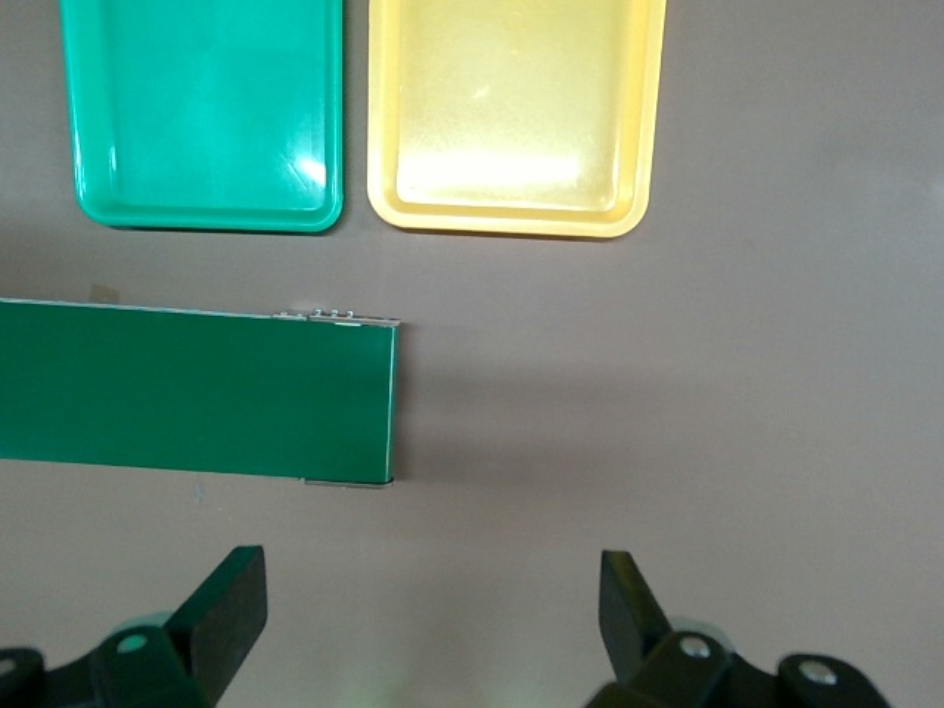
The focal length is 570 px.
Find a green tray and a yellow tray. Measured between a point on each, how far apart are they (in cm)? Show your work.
Green tray: pixel (204, 102), depth ≈ 54.4 cm
Yellow tray: pixel (512, 106), depth ≈ 54.5 cm
Difference across the image ≈ 29.6 cm
Depth difference = 54.5 - 54.4 = 0.1 cm
Straight-line distance = √(difference across the image² + depth difference²) = √(29.6² + 0.1²) = 29.6 cm
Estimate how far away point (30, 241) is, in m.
0.566
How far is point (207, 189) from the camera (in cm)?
55.7
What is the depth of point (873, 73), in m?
0.542
